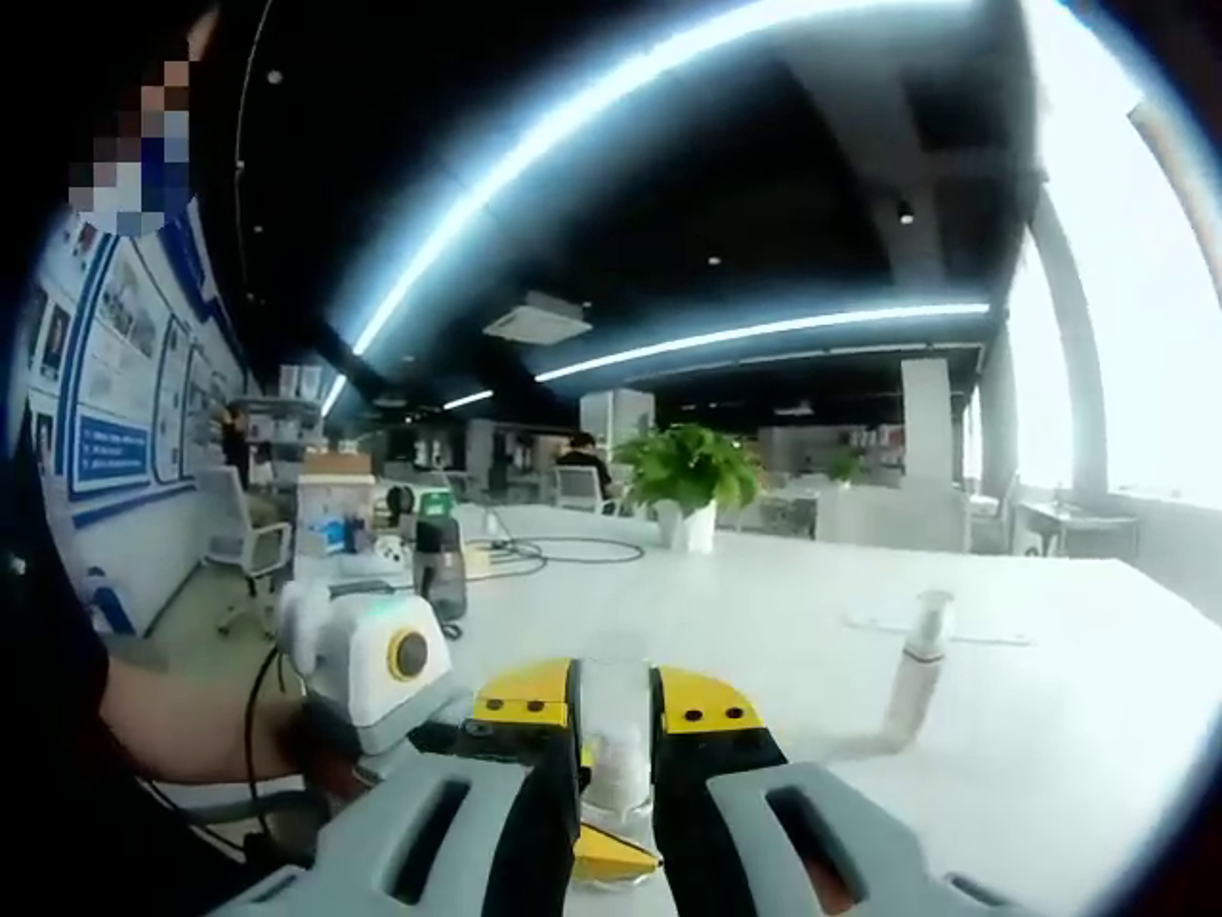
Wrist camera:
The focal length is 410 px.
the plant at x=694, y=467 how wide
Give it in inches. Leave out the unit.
8.3

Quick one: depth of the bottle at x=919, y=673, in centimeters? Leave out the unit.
20.0

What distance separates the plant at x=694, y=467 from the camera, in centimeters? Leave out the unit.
91.5

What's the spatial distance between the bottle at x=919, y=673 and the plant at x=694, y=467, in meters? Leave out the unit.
0.733

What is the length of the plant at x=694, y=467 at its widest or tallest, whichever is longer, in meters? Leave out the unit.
0.297

